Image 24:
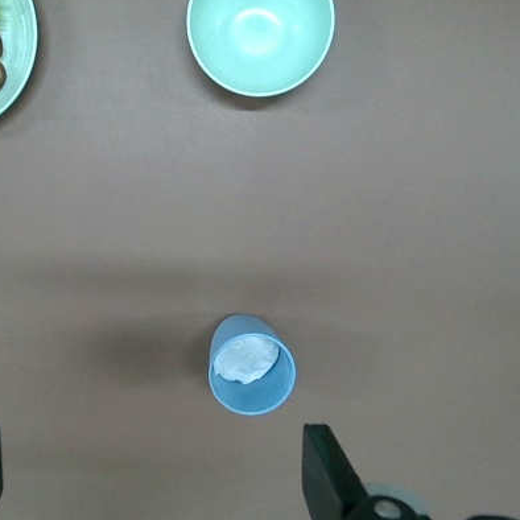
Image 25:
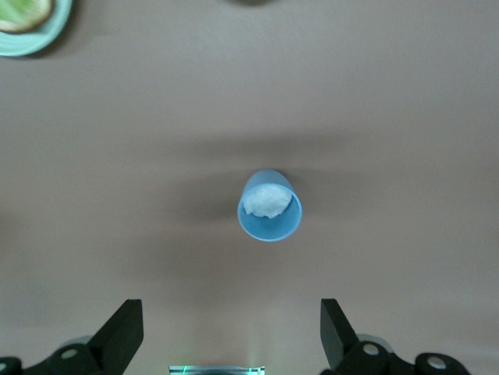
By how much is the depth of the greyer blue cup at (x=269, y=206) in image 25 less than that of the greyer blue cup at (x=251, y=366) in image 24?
3.4 inches
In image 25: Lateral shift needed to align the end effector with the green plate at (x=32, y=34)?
left by 10.7 inches
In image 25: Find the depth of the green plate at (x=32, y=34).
about 15.2 inches
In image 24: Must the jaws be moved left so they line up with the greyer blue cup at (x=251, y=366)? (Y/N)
N
